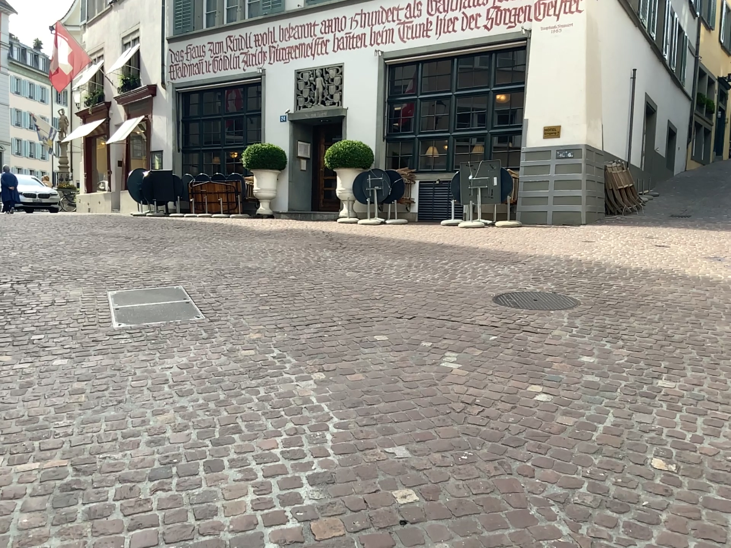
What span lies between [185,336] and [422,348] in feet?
5.56

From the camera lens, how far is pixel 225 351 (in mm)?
4016

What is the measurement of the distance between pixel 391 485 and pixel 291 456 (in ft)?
1.54

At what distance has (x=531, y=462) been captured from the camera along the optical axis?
256 cm

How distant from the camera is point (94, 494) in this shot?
2.30 meters

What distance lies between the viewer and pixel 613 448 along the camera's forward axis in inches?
105

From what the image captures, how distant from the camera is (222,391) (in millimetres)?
3309

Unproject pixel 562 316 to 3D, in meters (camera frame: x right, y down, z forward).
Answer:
(1.60, 0.34, 4.81)

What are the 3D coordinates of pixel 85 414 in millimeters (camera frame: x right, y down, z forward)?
(-1350, 688, 3000)

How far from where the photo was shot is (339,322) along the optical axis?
4770 mm

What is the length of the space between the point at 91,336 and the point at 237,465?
2.31m

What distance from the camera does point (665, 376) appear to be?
11.4 feet

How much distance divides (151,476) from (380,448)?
957mm

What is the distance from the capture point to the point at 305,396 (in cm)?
324

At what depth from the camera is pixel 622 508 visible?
87.5 inches

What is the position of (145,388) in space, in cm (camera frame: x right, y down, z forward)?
(-117, 63, 334)

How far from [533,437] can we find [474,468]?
1.41ft
